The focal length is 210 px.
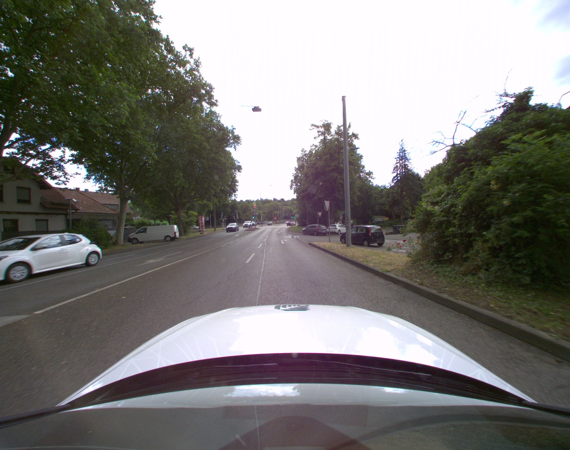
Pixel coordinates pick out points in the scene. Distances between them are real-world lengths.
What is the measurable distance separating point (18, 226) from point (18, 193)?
2662 millimetres

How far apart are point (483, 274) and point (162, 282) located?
25.8 ft

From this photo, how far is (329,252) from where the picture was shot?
37.8 feet

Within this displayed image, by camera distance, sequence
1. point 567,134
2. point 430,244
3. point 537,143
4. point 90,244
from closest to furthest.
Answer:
point 537,143 → point 567,134 → point 430,244 → point 90,244

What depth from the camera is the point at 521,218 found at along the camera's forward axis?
11.9 feet

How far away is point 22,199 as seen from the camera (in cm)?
1732

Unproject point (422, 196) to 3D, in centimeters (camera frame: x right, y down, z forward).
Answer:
(407, -83, 652)

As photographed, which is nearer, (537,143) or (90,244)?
(537,143)

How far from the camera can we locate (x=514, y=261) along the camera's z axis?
4072mm

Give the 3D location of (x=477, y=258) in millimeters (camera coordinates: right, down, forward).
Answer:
(4030, 745, 4565)

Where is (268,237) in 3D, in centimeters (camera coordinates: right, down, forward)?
(-245, 162, 2575)

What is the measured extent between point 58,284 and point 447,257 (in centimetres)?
1123

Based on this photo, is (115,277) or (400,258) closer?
(115,277)

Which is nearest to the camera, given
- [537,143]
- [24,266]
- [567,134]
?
[537,143]

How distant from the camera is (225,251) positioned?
12.9m

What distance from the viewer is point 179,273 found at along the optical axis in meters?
7.08

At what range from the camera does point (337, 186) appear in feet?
113

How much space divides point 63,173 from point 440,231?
2300 cm

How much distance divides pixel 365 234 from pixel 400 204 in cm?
3408

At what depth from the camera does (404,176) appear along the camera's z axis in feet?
127

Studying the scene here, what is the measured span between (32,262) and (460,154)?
43.0ft

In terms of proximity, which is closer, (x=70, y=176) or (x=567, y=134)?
(x=567, y=134)

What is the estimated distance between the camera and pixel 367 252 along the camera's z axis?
1010 centimetres
